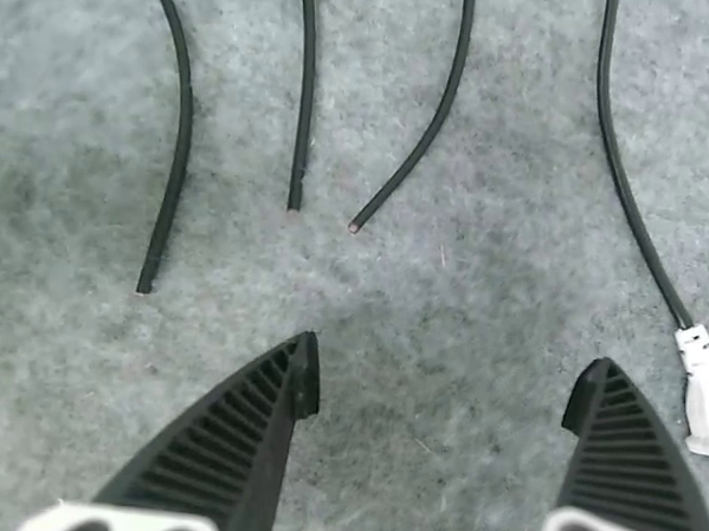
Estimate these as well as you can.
Question: What's the range from the camera to the two-prong plug near (708, 395), in mm? Tell me briefly.
Answer: Somewhere near 165 millimeters.

Question: Does the point at (423, 419) or the point at (449, 51) sit farther from the camera? Tell me briefly.
Answer: the point at (449, 51)

Question: What's the z-distance of the point at (541, 444) from the camera, in mm? Tell me briefly.
Answer: It's 161 millimeters away.

